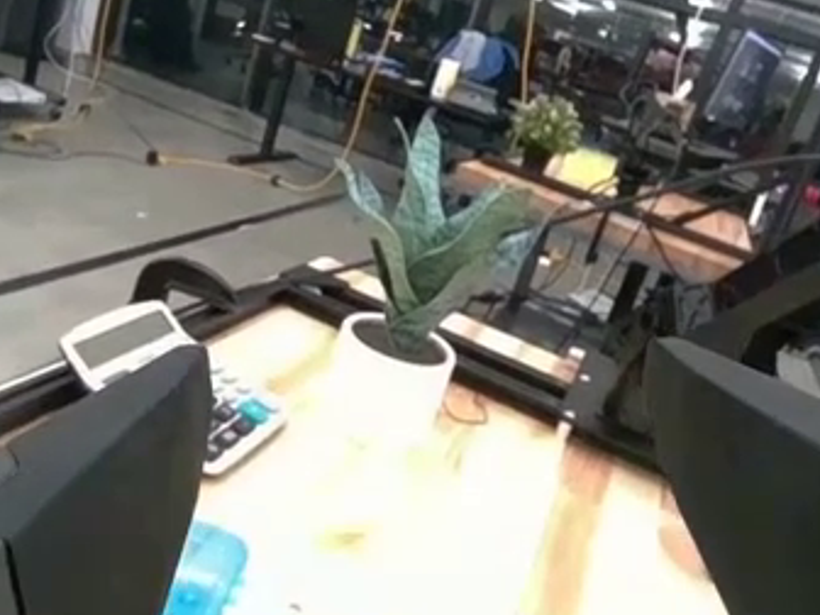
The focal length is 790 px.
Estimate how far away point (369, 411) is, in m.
0.620
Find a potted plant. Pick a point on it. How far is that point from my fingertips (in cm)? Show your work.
Where the fingertips would meet: pixel (425, 378), depth ≈ 11.0 cm
Potted plant: pixel (547, 125), depth ≈ 239.6 cm
Ahead = object depth - fingertip depth = 239.6 - 11.0 = 228.6 cm
Right of the fingertips ≈ 58.4 cm
Down from the fingertips ≈ -36.5 cm
Total distance = √(ahead² + right² + down²) = √(228.6² + 58.4² + (-36.5)²) = 238.7 cm
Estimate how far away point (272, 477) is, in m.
0.546
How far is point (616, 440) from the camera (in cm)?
72.7
